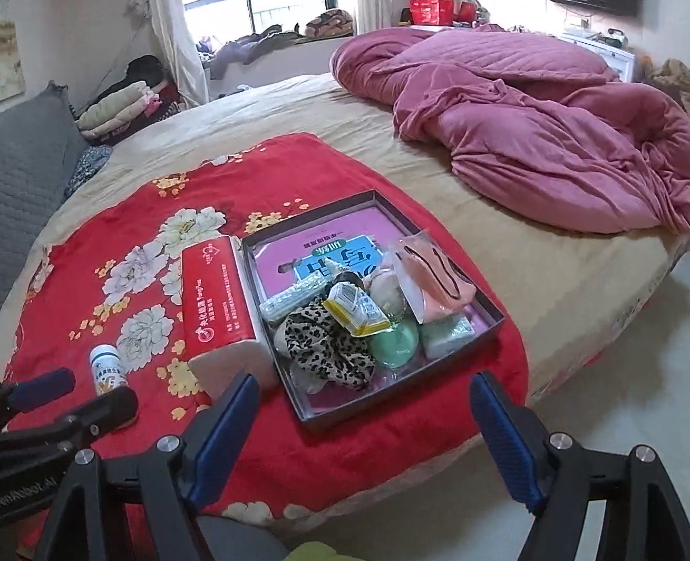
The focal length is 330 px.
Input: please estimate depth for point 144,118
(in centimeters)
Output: It's roughly 152.0 cm from the lens.
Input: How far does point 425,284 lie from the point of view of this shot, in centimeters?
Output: It's 29.9 cm away.
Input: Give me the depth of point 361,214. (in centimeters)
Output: Somewhere near 50.5 cm.
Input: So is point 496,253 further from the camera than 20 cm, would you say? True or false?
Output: true
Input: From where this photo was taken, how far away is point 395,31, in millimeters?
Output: That's 945 mm.
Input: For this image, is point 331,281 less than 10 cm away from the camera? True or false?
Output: false
